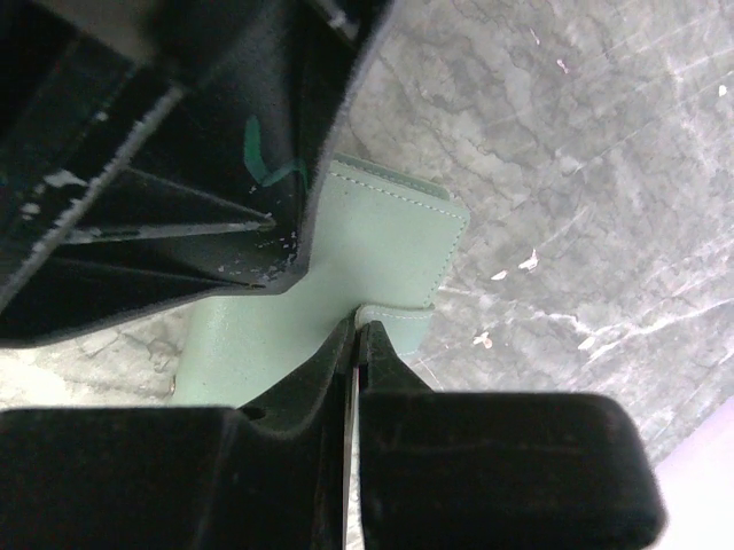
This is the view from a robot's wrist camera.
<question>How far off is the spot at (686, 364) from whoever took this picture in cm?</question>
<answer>30.1 centimeters</answer>
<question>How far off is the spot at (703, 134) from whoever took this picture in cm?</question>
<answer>20.6 centimeters</answer>
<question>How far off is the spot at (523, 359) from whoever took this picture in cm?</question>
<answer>22.8 centimeters</answer>
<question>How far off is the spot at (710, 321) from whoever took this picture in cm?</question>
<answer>28.7 centimeters</answer>
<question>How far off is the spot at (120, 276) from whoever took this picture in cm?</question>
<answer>7.6 centimeters</answer>
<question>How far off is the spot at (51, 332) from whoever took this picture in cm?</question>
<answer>6.3 centimeters</answer>
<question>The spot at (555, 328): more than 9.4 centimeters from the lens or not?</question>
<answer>yes</answer>
